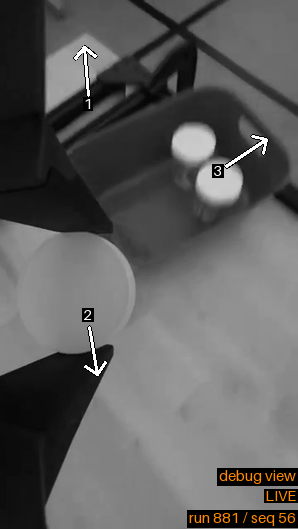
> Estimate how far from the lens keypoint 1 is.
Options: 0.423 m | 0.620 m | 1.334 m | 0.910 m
0.423 m
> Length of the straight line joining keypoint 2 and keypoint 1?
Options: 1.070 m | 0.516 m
0.516 m
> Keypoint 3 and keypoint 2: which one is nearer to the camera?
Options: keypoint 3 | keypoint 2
keypoint 2
